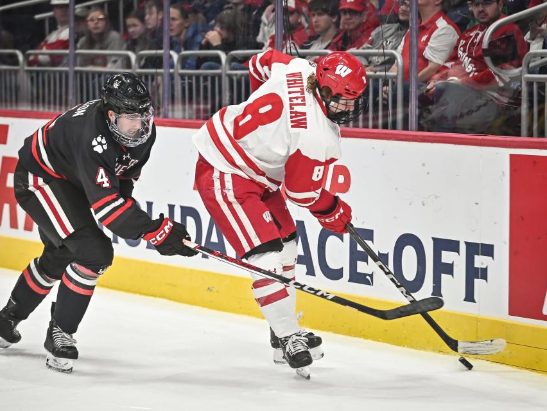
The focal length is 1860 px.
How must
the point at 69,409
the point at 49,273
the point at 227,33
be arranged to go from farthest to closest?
the point at 227,33, the point at 49,273, the point at 69,409

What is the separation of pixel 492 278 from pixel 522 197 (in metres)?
0.42

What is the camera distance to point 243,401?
275 inches

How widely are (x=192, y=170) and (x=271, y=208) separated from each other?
95.9 inches

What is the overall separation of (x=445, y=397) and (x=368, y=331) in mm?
1800

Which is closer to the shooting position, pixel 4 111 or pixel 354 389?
pixel 354 389

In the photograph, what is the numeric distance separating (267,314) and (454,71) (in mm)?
1880

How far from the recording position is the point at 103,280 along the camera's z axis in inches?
442

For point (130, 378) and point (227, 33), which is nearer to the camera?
point (130, 378)

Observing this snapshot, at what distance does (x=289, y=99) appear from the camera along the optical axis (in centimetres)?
716

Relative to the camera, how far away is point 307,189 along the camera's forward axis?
7118mm

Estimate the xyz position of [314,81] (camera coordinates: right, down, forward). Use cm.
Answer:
(16, -48, 722)

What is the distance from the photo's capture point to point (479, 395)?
7139 mm

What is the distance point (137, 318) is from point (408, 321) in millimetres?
1690

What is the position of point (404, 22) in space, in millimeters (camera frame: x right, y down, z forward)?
(635, -882, 8997)

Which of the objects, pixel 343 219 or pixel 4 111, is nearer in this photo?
pixel 343 219

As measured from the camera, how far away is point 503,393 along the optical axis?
719cm

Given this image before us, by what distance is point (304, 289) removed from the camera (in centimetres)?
742

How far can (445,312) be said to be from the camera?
8.38 metres

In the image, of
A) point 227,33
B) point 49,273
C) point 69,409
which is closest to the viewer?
point 69,409

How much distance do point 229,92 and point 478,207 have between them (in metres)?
2.82

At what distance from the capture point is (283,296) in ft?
24.1

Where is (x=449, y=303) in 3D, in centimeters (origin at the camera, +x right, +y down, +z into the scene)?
(79, 44, 834)
